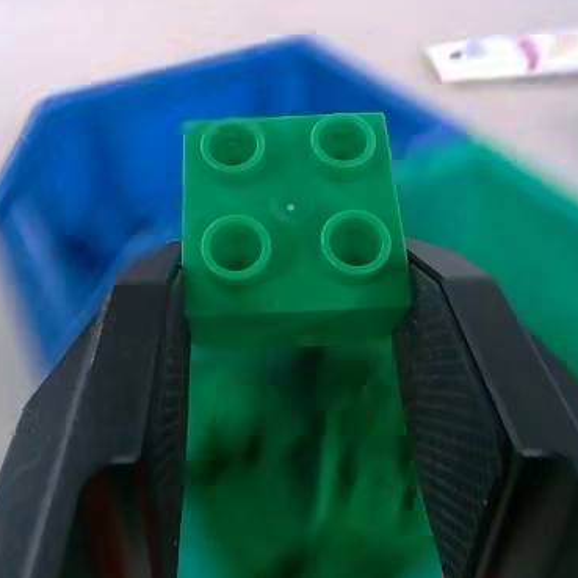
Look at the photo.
- Tell me how far into the scene the block near (292, 224) sits, measured from the camera.
- around 9.1 cm
- How much is the width of the block near (292, 224)?
- around 3.2 cm
